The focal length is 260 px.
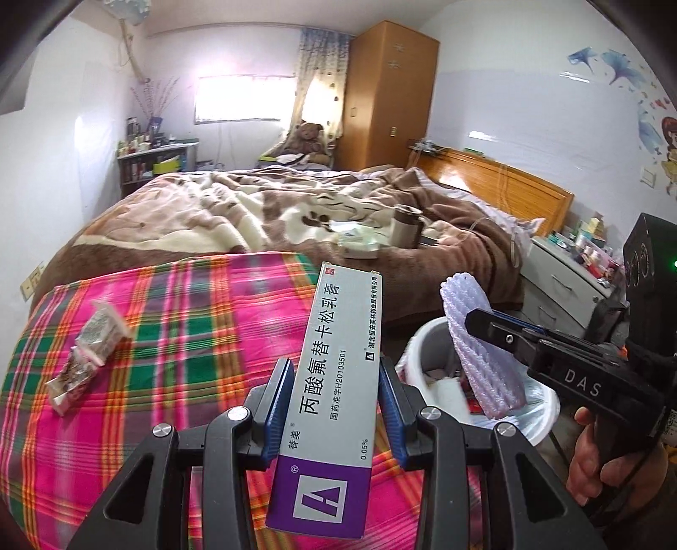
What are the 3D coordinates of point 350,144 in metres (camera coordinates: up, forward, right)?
(1.375, 2.061, 0.134)

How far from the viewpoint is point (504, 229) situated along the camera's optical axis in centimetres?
87.2

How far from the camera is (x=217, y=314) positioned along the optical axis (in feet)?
1.05

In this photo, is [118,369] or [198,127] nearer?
[118,369]

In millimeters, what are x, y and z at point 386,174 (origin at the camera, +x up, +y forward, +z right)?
(810, 1561, 335)

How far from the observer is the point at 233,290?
36.4 centimetres

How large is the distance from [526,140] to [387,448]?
1725mm

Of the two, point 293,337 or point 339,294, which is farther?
point 293,337

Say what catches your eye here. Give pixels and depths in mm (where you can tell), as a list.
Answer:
- crumpled wrapper (85, 360)
- white trash bin (542, 406): 257 mm
- tissue pack (360, 246): 641 mm
- brown blanket (275, 216): 781 mm
- thermos (404, 224): 731 mm

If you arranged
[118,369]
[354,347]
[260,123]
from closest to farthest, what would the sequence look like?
[354,347] → [118,369] → [260,123]

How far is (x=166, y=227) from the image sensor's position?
63.6 centimetres

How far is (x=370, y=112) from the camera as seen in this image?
1657 millimetres

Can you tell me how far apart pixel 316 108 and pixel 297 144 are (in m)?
0.44

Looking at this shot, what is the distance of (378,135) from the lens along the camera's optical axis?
1754mm

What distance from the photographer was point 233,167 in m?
2.21

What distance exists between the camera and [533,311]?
80.7 centimetres

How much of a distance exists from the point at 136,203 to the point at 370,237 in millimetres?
864

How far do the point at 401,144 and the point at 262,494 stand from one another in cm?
227.4
